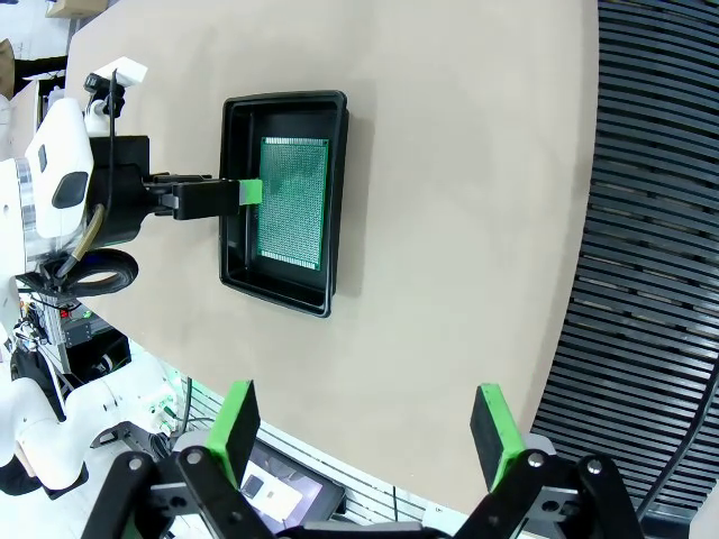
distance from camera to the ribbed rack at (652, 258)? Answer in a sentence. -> From where the picture was taken, the ribbed rack at (652, 258) is about 0.209 m away.
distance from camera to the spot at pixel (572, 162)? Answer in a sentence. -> From where the picture was taken, the spot at pixel (572, 162) is about 0.242 m away.
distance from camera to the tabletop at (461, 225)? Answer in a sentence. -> From where the picture was taken, the tabletop at (461, 225) is about 0.296 m away.
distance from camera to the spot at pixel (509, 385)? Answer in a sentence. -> From where the picture was taken, the spot at pixel (509, 385) is about 0.304 m away.
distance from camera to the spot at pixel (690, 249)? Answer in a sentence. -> From where the picture was taken, the spot at pixel (690, 249) is about 0.193 m away.
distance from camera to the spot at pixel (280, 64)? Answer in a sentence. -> From where the picture was taken, the spot at pixel (280, 64) is about 0.343 m away.
